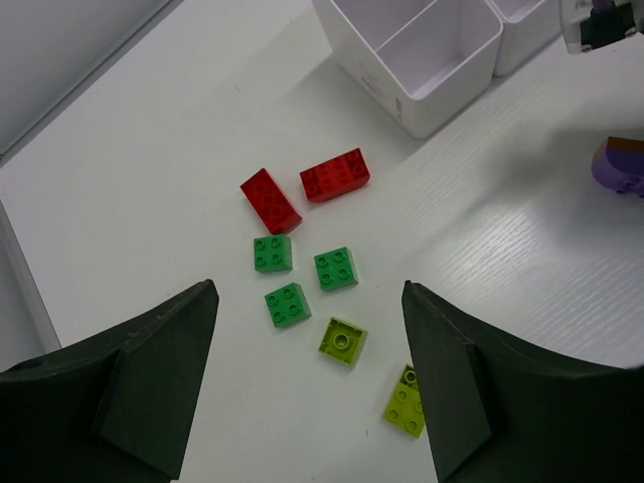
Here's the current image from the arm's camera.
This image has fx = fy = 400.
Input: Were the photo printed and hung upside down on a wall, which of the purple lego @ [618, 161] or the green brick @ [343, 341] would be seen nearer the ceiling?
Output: the green brick
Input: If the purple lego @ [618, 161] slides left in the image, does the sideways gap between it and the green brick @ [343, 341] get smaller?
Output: yes
